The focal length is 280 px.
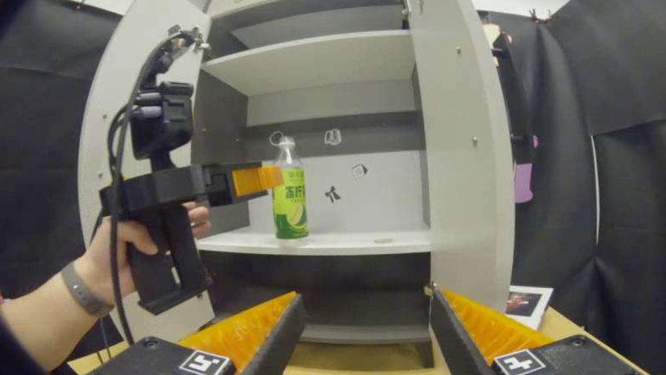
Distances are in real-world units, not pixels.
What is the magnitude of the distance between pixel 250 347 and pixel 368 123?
0.737m

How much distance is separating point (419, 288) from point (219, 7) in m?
1.040

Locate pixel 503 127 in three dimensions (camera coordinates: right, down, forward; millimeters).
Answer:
(121, -50, 163)

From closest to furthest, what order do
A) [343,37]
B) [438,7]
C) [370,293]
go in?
1. [438,7]
2. [343,37]
3. [370,293]

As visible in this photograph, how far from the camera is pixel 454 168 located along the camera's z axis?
271 mm

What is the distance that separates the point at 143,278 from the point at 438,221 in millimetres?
367

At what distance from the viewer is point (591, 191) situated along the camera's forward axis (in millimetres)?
710

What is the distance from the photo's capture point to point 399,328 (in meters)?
0.487

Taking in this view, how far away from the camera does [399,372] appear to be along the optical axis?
17.55 inches

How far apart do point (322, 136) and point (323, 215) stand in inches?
10.34

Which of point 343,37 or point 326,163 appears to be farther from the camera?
point 326,163

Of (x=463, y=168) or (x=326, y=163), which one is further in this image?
(x=326, y=163)

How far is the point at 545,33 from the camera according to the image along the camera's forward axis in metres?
0.763

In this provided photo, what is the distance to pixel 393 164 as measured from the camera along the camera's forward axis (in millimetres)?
747

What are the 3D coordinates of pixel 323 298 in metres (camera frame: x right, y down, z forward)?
(-0.033, 0.357, 0.713)

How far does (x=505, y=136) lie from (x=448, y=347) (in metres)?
0.160

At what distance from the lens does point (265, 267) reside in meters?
0.820

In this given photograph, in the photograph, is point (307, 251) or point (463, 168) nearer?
point (463, 168)

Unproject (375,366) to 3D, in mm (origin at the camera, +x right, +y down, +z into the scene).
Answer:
(82, 456, 481)

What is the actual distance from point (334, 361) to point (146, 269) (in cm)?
54.5

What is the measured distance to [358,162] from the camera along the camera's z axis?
76.8cm

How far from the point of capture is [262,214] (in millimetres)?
829

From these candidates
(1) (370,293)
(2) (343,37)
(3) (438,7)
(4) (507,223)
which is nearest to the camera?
(4) (507,223)
